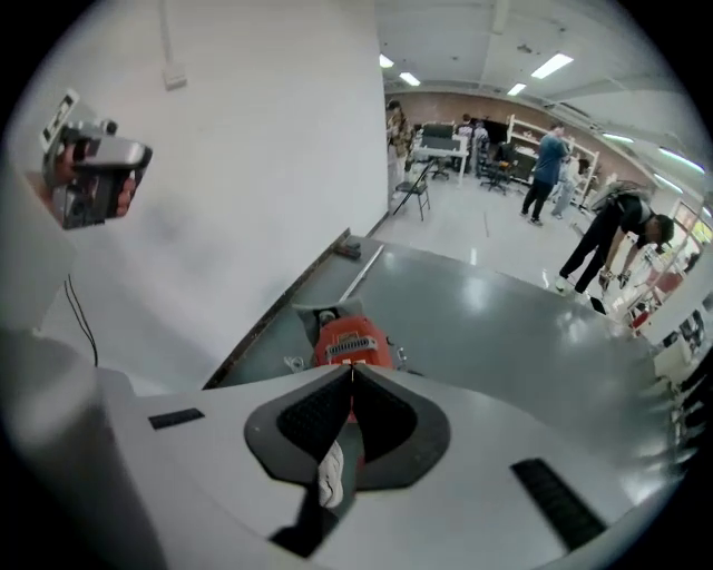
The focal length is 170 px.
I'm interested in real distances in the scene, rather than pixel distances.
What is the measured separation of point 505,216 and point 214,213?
146.84 inches

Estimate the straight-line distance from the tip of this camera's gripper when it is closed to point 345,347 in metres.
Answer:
0.355

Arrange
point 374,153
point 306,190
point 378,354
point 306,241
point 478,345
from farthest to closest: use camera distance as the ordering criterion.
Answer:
1. point 374,153
2. point 306,241
3. point 306,190
4. point 478,345
5. point 378,354

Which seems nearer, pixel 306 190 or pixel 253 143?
pixel 253 143

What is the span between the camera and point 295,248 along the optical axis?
3.615 ft

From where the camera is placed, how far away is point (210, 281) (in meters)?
0.651

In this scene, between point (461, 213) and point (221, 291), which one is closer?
point (221, 291)

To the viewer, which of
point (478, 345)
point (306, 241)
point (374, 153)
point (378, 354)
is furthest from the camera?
point (374, 153)

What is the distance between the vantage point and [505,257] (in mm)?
1635

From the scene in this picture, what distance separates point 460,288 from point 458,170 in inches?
200.00

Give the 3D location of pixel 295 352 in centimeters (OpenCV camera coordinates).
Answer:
(-36.3, 40.6, 89.9)

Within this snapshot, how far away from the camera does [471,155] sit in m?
3.525

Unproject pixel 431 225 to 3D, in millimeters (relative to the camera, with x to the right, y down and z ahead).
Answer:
(1037, -807, 2203)

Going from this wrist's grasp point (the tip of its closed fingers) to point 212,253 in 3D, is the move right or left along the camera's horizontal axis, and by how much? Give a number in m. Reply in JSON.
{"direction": "left", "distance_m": 0.674}

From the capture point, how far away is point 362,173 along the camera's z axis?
1506mm

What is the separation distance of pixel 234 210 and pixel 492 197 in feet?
14.334

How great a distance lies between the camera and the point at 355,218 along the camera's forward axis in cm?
167.0

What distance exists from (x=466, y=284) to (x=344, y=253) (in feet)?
3.204

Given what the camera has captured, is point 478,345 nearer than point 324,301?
Yes

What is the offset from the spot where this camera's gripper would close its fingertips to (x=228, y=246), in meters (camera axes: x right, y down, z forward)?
(-0.628, -0.229, 0.591)

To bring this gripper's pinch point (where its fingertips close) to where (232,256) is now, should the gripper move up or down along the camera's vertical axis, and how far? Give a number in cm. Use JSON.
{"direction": "up", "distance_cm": 18.3}

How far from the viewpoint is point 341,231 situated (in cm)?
151.3

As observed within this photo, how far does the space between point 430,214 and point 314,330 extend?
253.9cm

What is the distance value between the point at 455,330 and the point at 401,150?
278.4 cm

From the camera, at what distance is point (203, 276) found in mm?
617

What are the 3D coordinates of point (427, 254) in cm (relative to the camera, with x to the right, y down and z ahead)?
(57.0, -23.2, 132.4)

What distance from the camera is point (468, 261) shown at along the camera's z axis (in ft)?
5.481
